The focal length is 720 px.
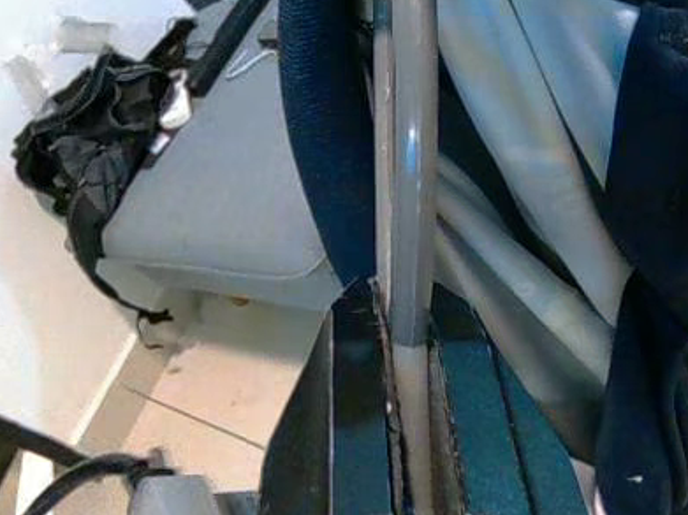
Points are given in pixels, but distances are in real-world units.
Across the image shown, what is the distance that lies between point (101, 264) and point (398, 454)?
1.180 m

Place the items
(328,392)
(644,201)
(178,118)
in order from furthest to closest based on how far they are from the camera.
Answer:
(178,118) > (644,201) > (328,392)

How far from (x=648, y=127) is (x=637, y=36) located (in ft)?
0.051

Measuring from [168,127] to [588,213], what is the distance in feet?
3.558

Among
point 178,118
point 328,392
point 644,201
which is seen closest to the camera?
point 328,392

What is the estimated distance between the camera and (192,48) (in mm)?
1247

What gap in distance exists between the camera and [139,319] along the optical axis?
4.242 feet

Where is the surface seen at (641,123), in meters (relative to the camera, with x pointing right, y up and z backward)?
(0.050, 0.023, -0.120)

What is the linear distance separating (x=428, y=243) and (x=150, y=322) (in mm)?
1282

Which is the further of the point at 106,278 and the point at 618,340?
the point at 106,278

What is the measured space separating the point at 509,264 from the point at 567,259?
11 mm

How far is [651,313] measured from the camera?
0.136 meters

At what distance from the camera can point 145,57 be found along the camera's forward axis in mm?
1294

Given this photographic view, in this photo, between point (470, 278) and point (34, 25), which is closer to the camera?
point (470, 278)

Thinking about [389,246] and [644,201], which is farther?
[644,201]

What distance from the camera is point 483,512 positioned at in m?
0.067

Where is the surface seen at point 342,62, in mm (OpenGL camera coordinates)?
(0, 31, -113)

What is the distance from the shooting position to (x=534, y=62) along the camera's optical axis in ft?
0.386

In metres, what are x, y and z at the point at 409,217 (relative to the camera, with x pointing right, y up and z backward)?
(0.008, 0.005, -0.086)

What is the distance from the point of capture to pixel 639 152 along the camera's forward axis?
123mm

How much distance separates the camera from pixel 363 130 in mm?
118

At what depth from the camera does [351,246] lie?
4.93 inches

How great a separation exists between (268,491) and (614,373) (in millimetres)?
89
